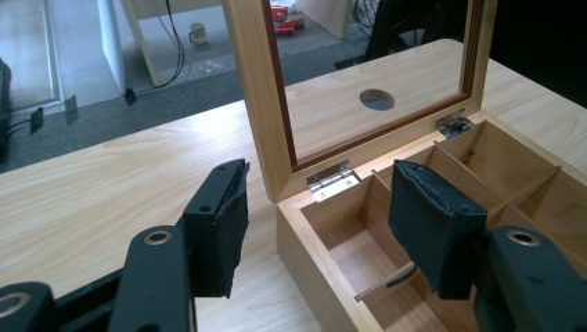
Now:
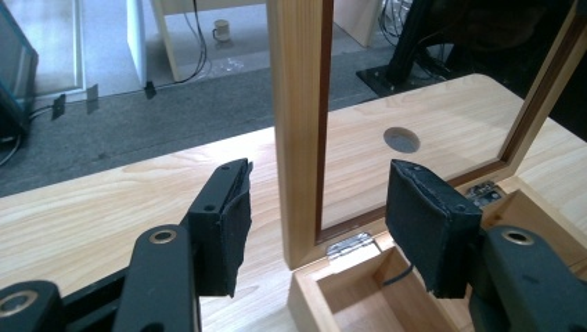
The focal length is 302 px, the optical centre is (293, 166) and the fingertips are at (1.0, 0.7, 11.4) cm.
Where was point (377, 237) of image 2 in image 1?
[356, 169]
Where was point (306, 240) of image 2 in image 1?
[284, 175]
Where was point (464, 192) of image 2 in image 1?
[434, 125]
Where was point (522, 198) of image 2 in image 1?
[490, 127]
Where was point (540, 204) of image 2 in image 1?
[506, 130]
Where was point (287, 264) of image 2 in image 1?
[269, 199]
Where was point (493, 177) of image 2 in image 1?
[461, 111]
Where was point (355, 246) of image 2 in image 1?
[334, 178]
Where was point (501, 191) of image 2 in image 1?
[470, 123]
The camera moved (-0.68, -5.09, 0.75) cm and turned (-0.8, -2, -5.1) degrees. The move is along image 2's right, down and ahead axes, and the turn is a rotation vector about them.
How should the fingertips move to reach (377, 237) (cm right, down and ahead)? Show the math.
Match in image 1: (356, 169)
Lens distortion: small
Corrected for the turn = (356, 169) rotated by (0.8, 2, 5.1) degrees = (367, 171)
Disparity in y = 171 - 237 = -66 px
Pixels from centre = 171 - 166 = 5 px
Depth = (focal length · move down - pixels from centre · move ahead) / disparity = (302 · (-5.09) - 5 · 0.75) / (-66) = (-1537.18 - 3.75) / (-66) = -1540.93 / (-66) = 23.3 cm
Right of the camera = (x - centre x) · depth / focal length = (377 - 293) · 23.3 / 302 = 6.5 cm
Down from the camera = (y - centre y) · depth / focal length = (237 - 166) · 23.3 / 302 = 5.5 cm
From the fingertips = (right, down, depth) - fingertips = (6.5, 5.5, 23.3) - (1.0, 0.7, 11.4) = (5.5, 4.8, 11.9) cm
If I closed now, would that point be between the fingertips? no
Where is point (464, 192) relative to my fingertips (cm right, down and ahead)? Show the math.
Match in image 1: (434, 125)
Lens distortion: small
Corrected for the turn = (434, 125) rotated by (0.8, 2, 5.1) degrees = (451, 133)
Disparity in y = 133 - 192 = -59 px
Pixels from centre = 133 - 166 = -33 px
Depth = (focal length · move down - pixels from centre · move ahead) / disparity = (302 · (-5.09) - (-33) · 0.75) / (-59) = (-1537.18 - (-24.75)) / (-59) = -1512.43 / (-59) = 25.6 cm
Right of the camera ≈ 14.7 cm
Down from the camera ≈ 2.3 cm
From the fingertips = (right, down, depth) - fingertips = (14.7, 2.3, 25.6) - (1.0, 0.7, 11.4) = (13.7, 1.6, 14.2) cm
If I closed now, would that point be between the fingertips? no
